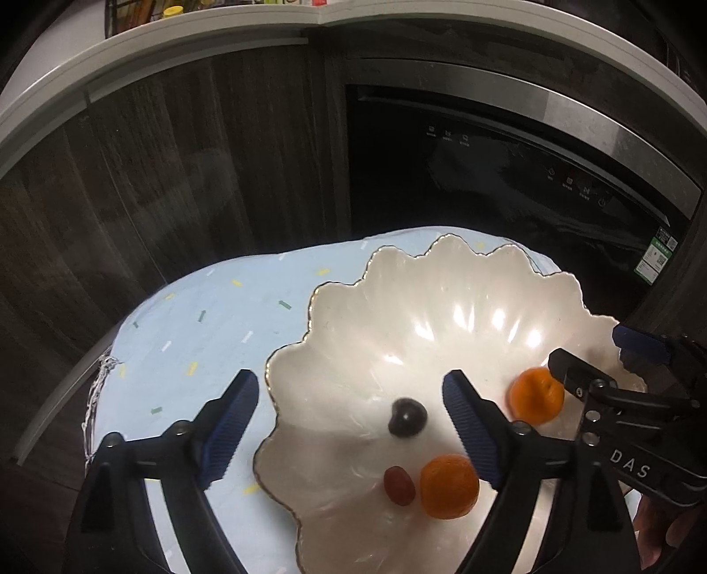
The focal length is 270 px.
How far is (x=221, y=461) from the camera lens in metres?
0.070

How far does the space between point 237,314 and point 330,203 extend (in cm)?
40.0

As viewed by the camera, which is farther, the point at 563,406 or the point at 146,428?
the point at 146,428

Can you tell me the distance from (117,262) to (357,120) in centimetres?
45.6

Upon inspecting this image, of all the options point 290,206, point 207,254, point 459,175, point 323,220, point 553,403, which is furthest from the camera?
point 323,220

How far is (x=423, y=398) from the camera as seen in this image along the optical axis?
19.5 cm

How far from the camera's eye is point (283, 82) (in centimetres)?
32.7

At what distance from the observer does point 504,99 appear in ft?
0.756

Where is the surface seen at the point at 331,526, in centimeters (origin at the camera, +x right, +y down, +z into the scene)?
(-1.0, 12.7, 11.3)

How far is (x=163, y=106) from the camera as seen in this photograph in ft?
0.715

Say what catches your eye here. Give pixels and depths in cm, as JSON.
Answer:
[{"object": "white scalloped bowl", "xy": [442, 318], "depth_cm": 22.4}, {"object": "light blue mat", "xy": [199, 335], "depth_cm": 24.5}, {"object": "red grape", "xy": [398, 485], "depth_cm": 14.0}, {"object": "black built-in appliance", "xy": [507, 168], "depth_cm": 29.8}, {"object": "dark grape", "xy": [407, 417], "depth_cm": 16.5}]

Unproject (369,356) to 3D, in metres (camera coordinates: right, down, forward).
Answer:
(0.016, 0.043, 0.208)

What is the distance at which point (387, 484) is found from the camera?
143 millimetres

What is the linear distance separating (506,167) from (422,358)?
296mm

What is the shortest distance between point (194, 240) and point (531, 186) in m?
0.511

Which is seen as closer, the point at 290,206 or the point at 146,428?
the point at 146,428

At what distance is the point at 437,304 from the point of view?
223 mm

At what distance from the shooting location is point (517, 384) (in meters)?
0.173
